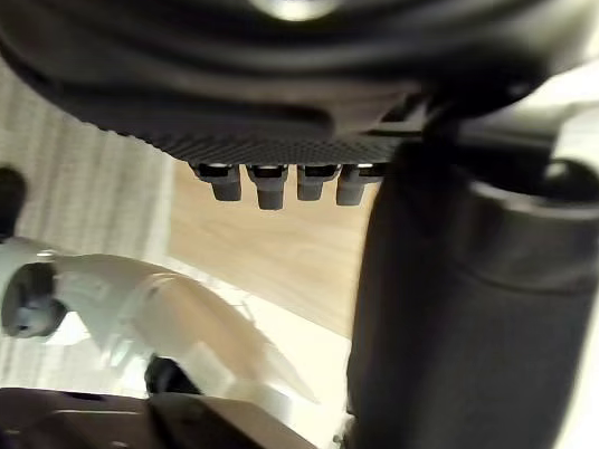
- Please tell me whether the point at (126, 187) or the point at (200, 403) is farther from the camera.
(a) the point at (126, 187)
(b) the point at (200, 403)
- (a) the point at (126, 187)
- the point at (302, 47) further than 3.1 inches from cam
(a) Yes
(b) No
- (b) No
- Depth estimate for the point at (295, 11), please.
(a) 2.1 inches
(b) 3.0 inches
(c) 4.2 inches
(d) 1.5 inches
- (d) 1.5 inches
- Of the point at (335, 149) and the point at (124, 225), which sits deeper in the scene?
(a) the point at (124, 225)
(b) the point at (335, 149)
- (a) the point at (124, 225)
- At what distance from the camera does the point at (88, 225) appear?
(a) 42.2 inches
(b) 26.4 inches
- (b) 26.4 inches
